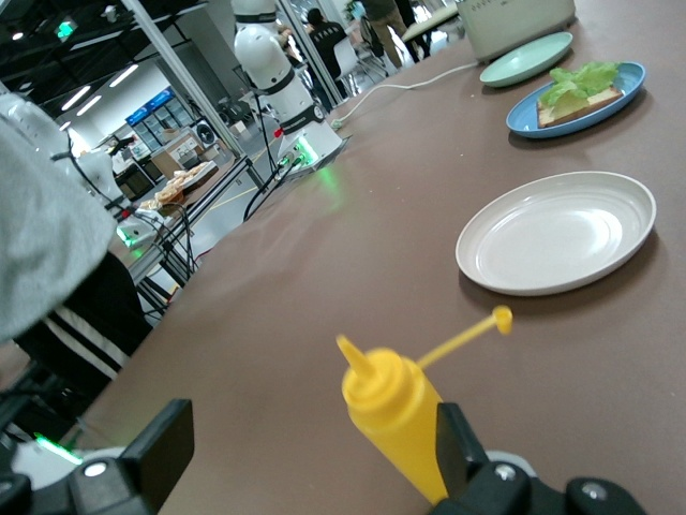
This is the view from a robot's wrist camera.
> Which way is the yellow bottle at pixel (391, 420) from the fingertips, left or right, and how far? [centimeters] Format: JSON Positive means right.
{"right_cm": 3}
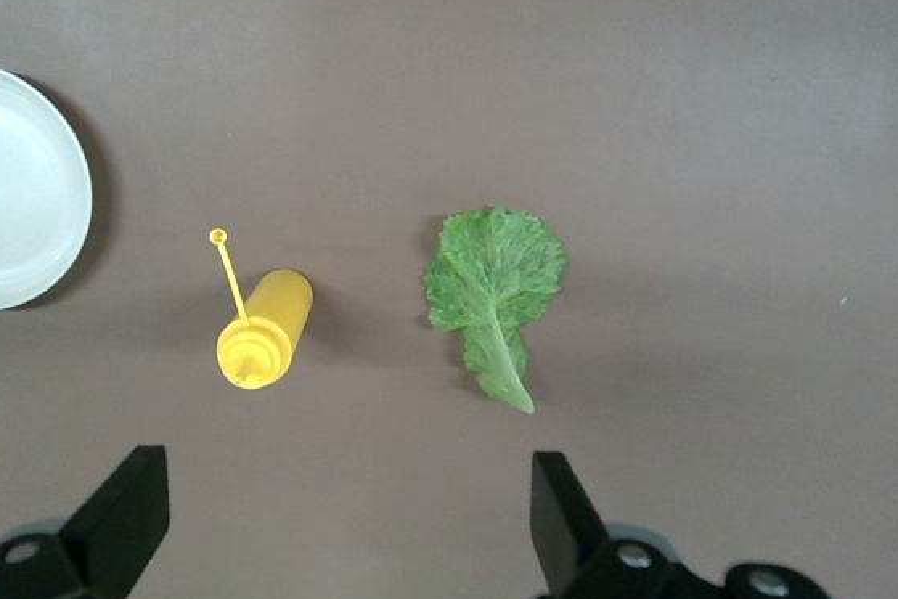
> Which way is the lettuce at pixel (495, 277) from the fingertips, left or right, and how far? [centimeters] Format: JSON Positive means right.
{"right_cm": 10}
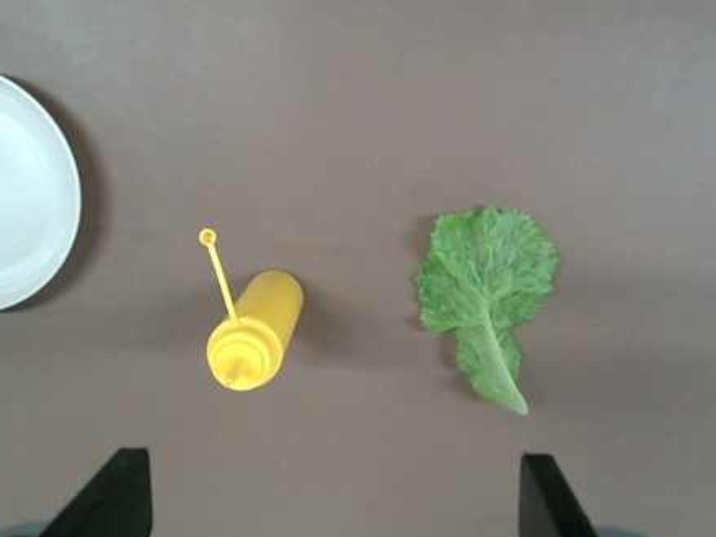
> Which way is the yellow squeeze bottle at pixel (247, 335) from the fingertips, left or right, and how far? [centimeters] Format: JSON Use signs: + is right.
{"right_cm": -7}
